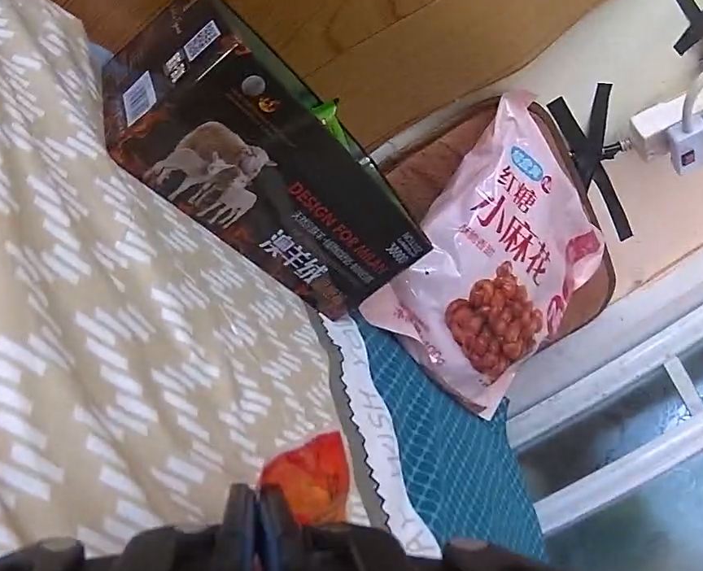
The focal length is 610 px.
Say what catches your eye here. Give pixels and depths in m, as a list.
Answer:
- big pink snack bag [503, 279]: 0.479 m

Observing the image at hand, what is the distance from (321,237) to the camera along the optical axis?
1.135ft

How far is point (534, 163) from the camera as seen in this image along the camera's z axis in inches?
18.91

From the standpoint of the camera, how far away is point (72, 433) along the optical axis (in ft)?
0.478

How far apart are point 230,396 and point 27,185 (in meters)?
0.111

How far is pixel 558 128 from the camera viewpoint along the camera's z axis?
0.535 m

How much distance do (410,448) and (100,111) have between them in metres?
0.267

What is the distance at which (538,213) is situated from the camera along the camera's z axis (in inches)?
19.15

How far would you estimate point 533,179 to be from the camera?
0.481m

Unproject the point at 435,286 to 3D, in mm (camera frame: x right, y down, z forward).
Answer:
(65, 0, 467)

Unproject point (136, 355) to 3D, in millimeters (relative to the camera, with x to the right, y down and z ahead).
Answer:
(-72, 23, 192)

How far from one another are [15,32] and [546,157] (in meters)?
0.402

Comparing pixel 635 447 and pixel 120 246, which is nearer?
pixel 120 246

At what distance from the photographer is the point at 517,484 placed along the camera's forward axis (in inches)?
21.82

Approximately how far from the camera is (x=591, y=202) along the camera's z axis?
1.990ft

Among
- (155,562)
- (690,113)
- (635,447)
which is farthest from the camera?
(635,447)

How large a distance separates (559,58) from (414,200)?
18.5cm
